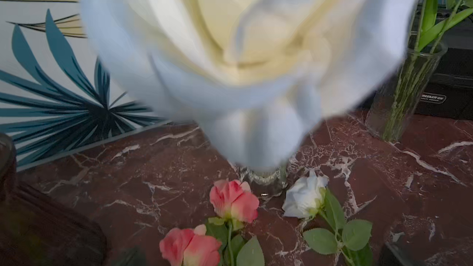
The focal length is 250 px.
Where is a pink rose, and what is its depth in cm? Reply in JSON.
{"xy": [234, 202], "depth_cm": 37.7}
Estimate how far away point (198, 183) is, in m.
0.451
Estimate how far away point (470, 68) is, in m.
0.484
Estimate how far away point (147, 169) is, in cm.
47.1
